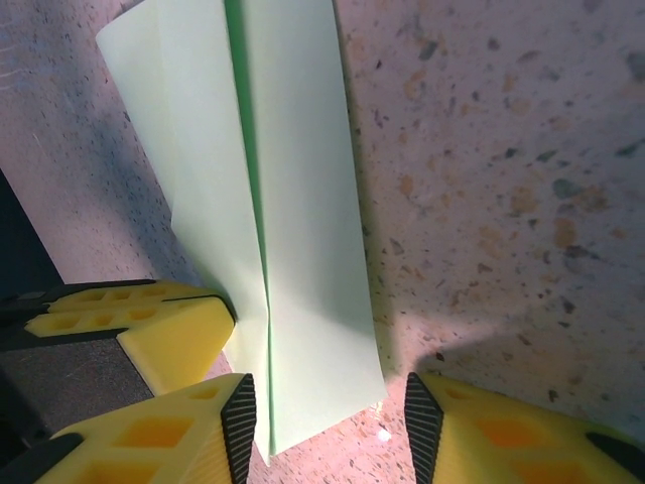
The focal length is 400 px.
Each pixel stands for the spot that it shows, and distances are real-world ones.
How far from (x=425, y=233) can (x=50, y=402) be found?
0.398 feet

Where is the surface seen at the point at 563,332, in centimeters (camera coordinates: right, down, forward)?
(3.8, 1.4, 6.2)

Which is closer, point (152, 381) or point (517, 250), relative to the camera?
point (517, 250)

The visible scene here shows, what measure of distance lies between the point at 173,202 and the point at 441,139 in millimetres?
112

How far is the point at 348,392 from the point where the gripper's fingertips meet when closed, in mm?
22

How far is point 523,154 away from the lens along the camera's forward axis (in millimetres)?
55

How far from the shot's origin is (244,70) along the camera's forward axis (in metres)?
0.09

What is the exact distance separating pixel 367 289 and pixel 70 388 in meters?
0.10

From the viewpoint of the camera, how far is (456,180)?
64mm

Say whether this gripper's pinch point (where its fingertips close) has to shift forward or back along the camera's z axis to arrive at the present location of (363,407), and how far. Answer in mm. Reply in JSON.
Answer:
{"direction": "forward", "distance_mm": 18}

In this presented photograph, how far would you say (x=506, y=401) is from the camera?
0.239 feet

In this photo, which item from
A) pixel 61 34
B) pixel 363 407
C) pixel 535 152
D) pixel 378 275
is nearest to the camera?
pixel 535 152

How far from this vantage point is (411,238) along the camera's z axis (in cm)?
7.6

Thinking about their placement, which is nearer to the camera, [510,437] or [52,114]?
[510,437]

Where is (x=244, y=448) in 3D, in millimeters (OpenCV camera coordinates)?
(-17, 44, 84)

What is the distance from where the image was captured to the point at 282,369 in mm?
131

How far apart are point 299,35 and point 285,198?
0.04 m

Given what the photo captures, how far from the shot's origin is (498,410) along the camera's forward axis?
0.07 meters

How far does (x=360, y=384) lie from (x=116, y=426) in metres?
0.06

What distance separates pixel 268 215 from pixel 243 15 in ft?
0.15

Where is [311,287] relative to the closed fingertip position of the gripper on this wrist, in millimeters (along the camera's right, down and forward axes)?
(-5, -24, 11)

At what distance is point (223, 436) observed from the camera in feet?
0.23

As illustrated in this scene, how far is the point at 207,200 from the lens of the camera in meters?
0.13

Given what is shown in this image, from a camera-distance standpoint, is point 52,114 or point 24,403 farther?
point 52,114

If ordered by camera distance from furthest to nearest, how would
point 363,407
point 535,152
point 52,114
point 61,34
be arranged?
point 52,114 → point 61,34 → point 363,407 → point 535,152

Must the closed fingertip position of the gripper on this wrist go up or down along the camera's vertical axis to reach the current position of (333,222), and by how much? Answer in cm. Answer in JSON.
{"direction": "up", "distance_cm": 4.0}

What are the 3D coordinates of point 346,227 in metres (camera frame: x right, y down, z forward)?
(0.005, -0.004, 0.087)
